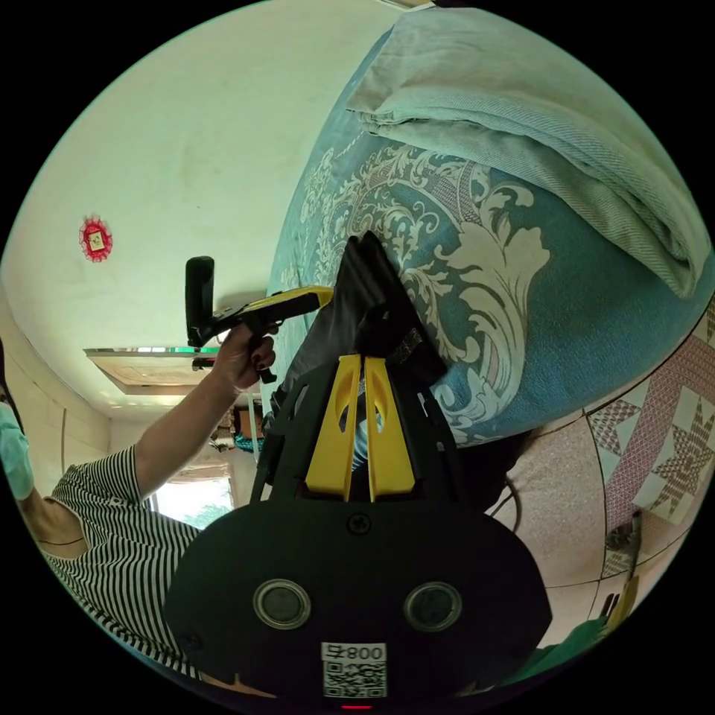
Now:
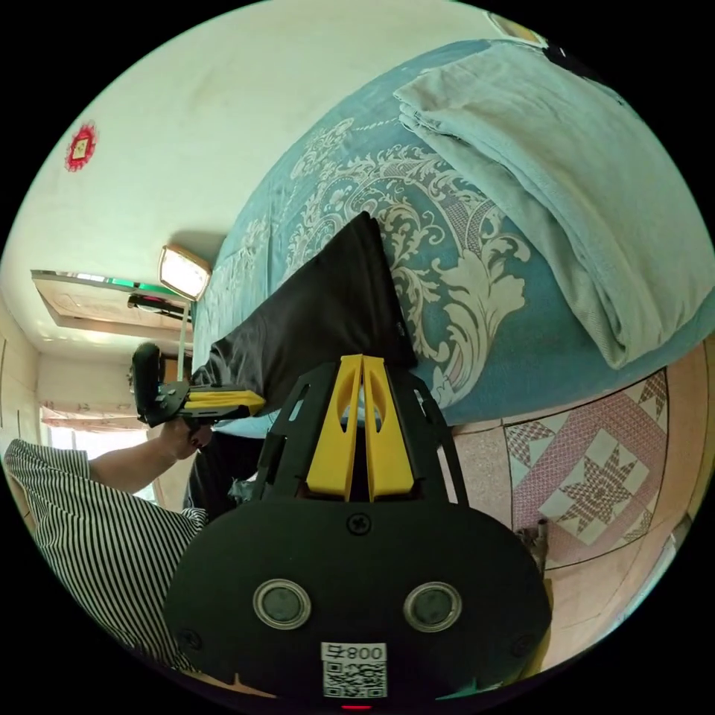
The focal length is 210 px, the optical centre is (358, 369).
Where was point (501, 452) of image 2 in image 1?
[588, 445]
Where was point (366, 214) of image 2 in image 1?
[363, 230]
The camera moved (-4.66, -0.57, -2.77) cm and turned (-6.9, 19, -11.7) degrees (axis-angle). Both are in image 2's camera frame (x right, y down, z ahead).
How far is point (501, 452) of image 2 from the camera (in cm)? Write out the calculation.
Match in image 1: (588, 445)
Lens distortion: too large to triangulate
Depth ≈ 76.6 cm
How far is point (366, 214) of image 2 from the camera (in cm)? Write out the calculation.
Match in image 1: (363, 230)
Lens distortion: too large to triangulate
Depth ≈ 28.1 cm
